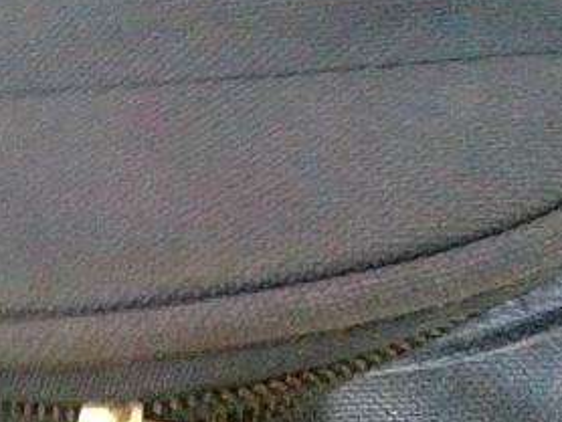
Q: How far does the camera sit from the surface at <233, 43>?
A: ~0.105 m.
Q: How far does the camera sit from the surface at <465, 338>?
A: ~0.099 m.
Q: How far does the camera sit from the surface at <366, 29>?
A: ~0.106 m.
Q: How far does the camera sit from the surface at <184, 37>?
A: ~0.106 m.
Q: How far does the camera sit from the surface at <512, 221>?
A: ~0.096 m.
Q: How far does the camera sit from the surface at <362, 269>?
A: ~0.092 m.
